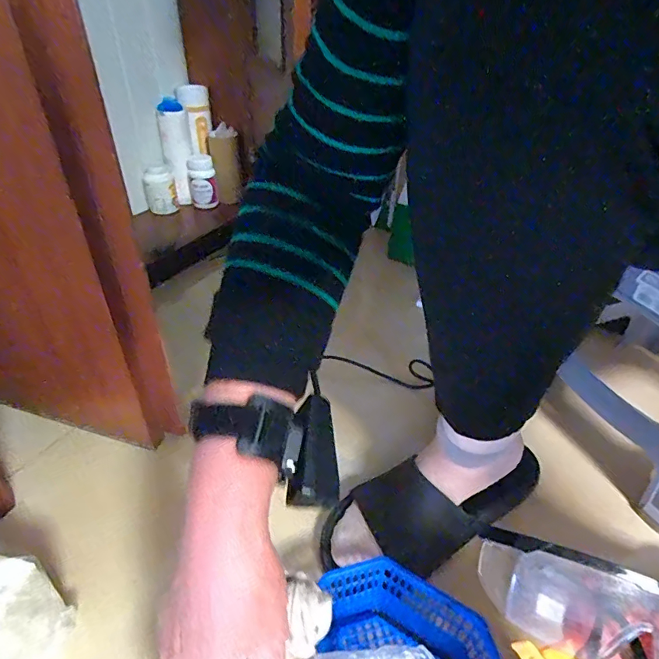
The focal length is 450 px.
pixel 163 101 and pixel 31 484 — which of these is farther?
pixel 163 101

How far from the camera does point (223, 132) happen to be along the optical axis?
3.556ft

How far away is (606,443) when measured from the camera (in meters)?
0.567

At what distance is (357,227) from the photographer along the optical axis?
321 millimetres

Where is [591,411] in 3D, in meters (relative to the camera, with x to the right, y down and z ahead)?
(0.337, 0.105, 0.580)

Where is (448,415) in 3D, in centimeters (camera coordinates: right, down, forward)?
(10.7, 7.7, 40.5)

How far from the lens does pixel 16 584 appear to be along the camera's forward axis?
1.154ft

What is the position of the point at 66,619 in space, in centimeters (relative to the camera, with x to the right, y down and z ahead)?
(-23.1, 25.5, 39.6)

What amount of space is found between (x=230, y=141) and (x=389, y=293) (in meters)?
0.633

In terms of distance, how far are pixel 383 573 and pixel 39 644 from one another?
29.5 centimetres

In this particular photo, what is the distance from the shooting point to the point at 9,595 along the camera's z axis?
34.6cm

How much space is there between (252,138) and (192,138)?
14.9 centimetres

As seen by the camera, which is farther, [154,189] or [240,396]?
[154,189]

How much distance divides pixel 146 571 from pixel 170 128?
93.5cm

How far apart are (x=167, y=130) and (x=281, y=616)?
1050 millimetres

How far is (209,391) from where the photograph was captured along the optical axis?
0.266m

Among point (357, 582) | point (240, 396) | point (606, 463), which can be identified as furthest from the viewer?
point (606, 463)

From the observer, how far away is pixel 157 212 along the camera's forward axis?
1067 mm

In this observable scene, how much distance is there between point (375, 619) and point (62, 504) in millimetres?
344

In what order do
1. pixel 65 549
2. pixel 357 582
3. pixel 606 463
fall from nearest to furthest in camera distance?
1. pixel 357 582
2. pixel 65 549
3. pixel 606 463

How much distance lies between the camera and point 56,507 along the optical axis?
47.9 centimetres

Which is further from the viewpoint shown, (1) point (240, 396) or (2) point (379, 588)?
(2) point (379, 588)

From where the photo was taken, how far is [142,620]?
0.409m
